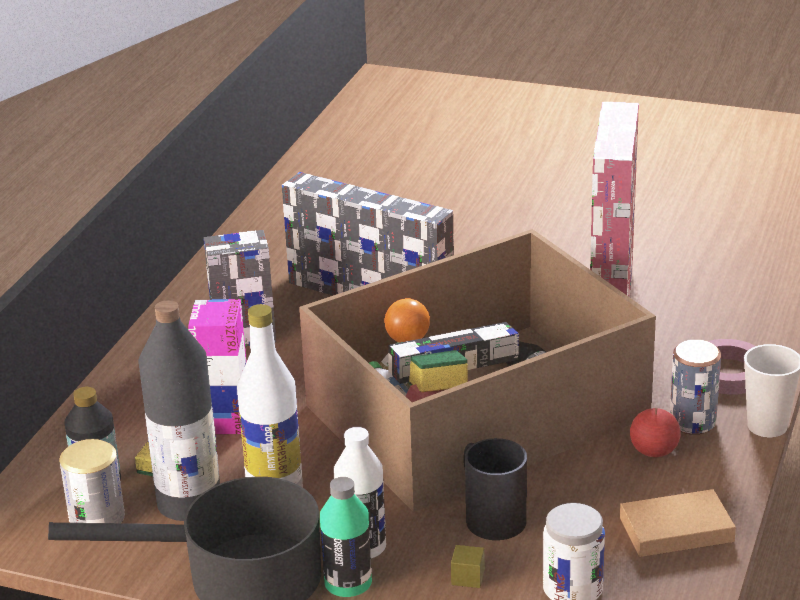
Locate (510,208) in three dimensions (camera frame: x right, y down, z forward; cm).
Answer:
(19.2, -15.9, 313.9)

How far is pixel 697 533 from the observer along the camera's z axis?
7.632 feet

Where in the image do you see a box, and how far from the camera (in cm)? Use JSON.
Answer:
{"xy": [677, 522], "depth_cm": 234.5}

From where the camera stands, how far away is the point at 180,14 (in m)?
5.911

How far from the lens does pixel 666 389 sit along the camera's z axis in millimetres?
2650

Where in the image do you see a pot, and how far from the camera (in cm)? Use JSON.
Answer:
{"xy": [235, 533], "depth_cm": 237.7}

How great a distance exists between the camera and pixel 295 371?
2.723m

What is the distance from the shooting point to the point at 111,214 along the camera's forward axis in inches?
107.38

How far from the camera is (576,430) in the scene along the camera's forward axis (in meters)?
2.523

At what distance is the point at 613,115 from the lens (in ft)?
9.025

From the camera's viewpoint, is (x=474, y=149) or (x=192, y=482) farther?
(x=474, y=149)

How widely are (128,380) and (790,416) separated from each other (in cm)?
97.7

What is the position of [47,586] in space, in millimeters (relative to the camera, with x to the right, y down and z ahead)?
(-455, 370, 2333)

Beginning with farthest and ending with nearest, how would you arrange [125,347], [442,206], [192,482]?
[442,206] > [125,347] > [192,482]

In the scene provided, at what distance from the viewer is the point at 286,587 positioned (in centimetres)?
224.0

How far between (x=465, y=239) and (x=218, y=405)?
2.167 ft

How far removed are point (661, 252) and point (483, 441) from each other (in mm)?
746

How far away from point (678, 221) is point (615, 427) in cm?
62.8

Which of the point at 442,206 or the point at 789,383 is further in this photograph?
the point at 442,206
